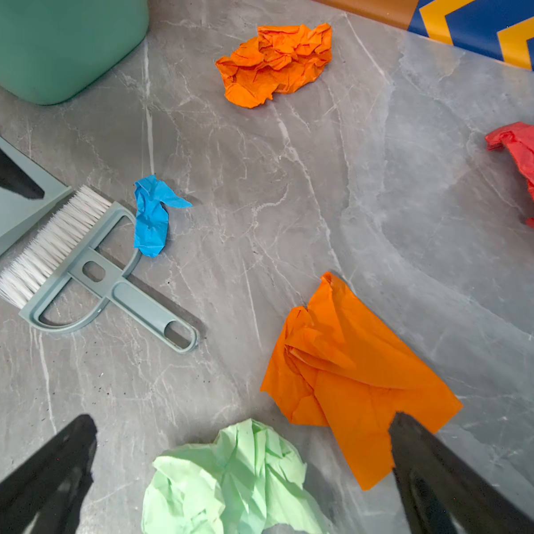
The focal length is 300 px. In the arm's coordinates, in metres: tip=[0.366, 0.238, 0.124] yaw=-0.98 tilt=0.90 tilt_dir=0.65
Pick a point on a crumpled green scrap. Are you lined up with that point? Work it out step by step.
Crumpled green scrap: at (241, 476)
Spot straight below the gripper: (249, 418)
Error right in the image ≈ -0.005 m
Error up in the image ≈ -0.028 m
Image right, in the arm's axes = (cos(yaw), sin(yaw)) = (cos(-0.98), sin(-0.98)) = (0.557, -0.830)
Image up, in the arm's axes = (-sin(yaw), cos(yaw)) = (0.830, 0.557)
Move = error right · image right + error up · image up = -0.005 · (0.557, -0.830) + (-0.028) · (0.830, 0.557) = (-0.026, -0.011) m
Goal = tip + move = (0.366, 0.238) + (-0.026, -0.011) = (0.340, 0.227) m
Distance to move = √((-0.026)² + (-0.011)²) = 0.028 m
Lined up (within 0.02 m)? 0.028 ≥ 0.02, so no
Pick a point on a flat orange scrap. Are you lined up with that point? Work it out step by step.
Flat orange scrap: at (347, 374)
Spot straight below the gripper: (249, 418)
Error right in the image ≈ 0.060 m
Error up in the image ≈ 0.023 m
Image right, in the arm's axes = (cos(yaw), sin(yaw)) = (cos(-0.98), sin(-0.98)) = (0.557, -0.830)
Image up, in the arm's axes = (-sin(yaw), cos(yaw)) = (0.830, 0.557)
Move = error right · image right + error up · image up = 0.060 · (0.557, -0.830) + 0.023 · (0.830, 0.557) = (0.053, -0.037) m
Goal = tip + move = (0.366, 0.238) + (0.053, -0.037) = (0.419, 0.201) m
Distance to move = √(0.053² + (-0.037)²) = 0.065 m
Lined up (within 0.02 m)? 0.065 ≥ 0.02, so no
